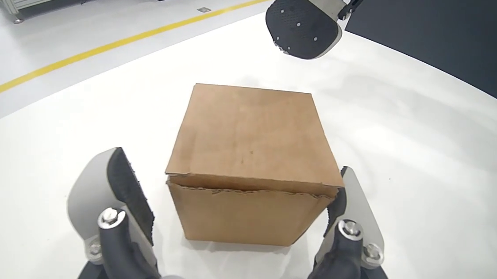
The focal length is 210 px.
true width of the little ragged at (x=251, y=162): 0.079 m
